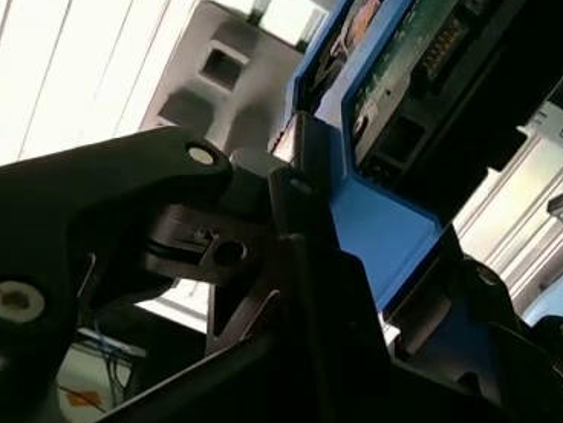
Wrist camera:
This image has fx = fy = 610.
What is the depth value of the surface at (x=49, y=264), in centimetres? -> 7.6 cm
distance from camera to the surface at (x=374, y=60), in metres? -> 0.156 m
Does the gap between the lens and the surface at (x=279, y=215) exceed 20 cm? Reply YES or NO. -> NO
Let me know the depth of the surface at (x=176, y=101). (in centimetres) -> 46.4 cm
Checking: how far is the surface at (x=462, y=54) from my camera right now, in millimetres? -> 121 mm
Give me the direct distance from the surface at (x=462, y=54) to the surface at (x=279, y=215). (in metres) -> 0.052 m
